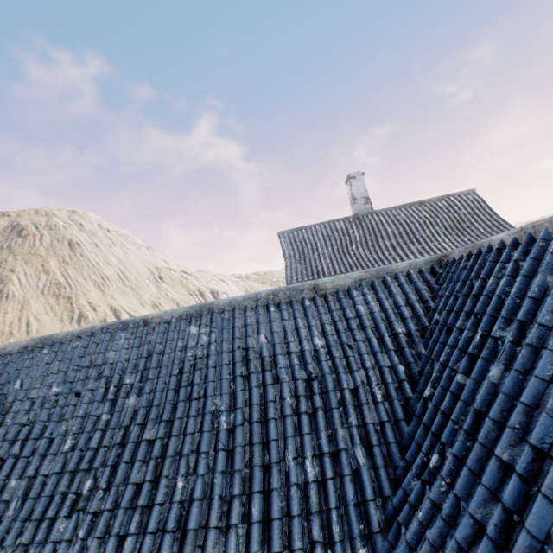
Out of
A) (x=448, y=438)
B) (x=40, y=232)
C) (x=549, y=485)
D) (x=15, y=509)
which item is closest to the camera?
(x=549, y=485)

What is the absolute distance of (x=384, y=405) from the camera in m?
3.17

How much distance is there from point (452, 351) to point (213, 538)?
2.99m

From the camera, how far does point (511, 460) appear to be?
5.80 ft

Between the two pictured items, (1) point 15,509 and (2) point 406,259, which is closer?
(1) point 15,509

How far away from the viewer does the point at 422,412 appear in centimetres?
288

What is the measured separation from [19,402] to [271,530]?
13.4ft

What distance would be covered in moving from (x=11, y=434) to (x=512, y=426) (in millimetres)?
5604

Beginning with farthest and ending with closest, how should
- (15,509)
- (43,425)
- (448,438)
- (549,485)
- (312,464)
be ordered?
(43,425), (15,509), (312,464), (448,438), (549,485)

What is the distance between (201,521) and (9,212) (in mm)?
106134

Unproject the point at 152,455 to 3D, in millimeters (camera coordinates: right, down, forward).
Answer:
(-1469, 2124, 3275)

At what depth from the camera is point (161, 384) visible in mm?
3877

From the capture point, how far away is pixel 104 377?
13.5 feet

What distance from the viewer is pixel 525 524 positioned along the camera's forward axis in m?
1.48

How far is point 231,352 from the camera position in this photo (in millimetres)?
4000

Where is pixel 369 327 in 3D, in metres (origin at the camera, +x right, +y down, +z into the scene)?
(1.27, 0.71, 3.79)

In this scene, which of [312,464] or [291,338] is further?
[291,338]

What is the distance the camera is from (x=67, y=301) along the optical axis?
173 feet

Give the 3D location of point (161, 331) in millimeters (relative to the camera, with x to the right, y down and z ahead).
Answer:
(-1868, 888, 4477)

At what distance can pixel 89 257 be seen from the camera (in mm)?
66812

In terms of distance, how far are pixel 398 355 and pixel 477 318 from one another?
41.9 inches

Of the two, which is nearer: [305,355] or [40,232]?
[305,355]

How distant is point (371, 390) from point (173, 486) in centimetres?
248
